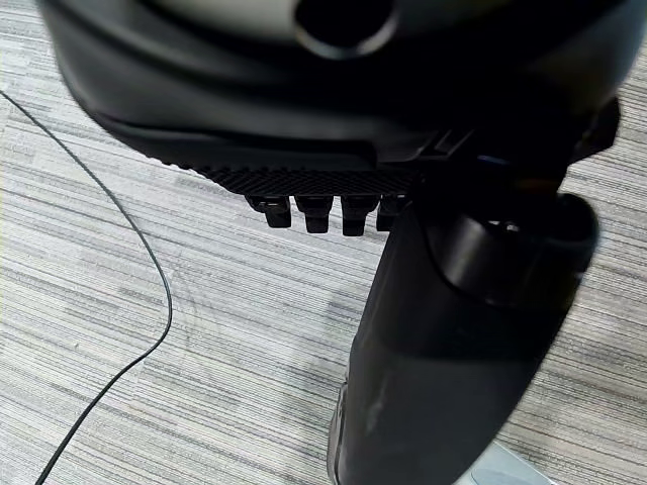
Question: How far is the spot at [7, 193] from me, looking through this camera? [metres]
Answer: 0.569 metres

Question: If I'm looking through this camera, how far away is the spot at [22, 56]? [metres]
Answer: 0.578 metres

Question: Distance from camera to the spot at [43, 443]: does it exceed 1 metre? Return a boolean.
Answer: false

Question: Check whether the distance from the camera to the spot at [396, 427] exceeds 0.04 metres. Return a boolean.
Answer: true

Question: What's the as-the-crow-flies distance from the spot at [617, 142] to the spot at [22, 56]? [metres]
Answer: 1.108 metres

